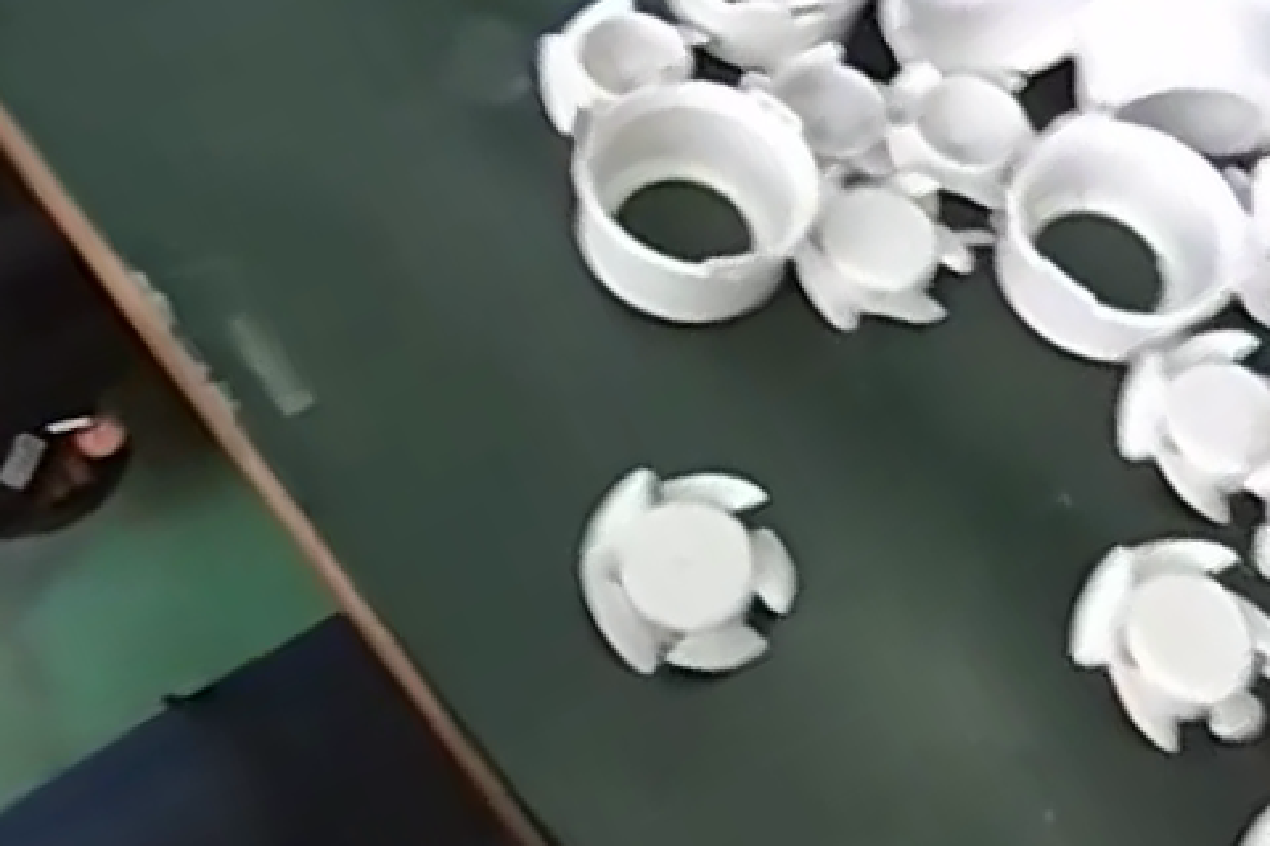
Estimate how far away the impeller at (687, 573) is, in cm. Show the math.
Endpoints: (577, 575), (797, 575)
Physical size ≈ 4.5 cm
Apparent size = 797 − 577 = 220 px
Focal length ≈ 1630 px
Depth = focal length × physical size / apparent size = 1630 × 4.5 / 220 = 33.3 cm
